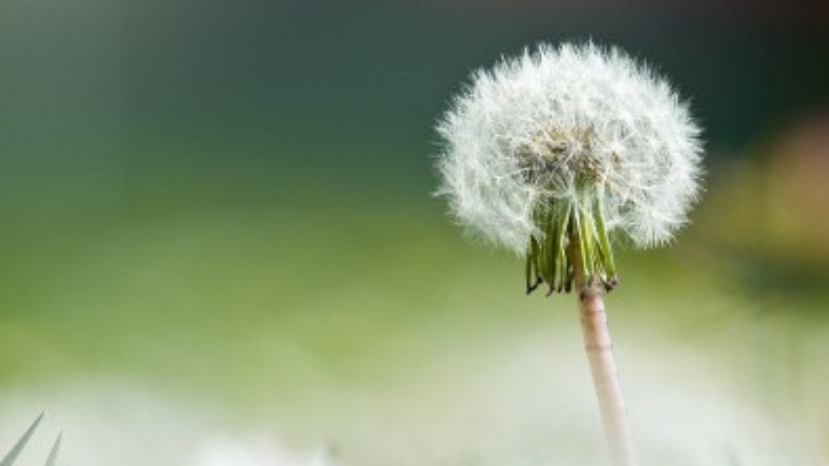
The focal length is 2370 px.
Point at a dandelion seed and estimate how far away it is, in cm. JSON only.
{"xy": [569, 160], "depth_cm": 37.9}
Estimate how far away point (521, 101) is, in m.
0.390
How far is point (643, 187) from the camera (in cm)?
39.0
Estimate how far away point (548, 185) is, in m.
0.376
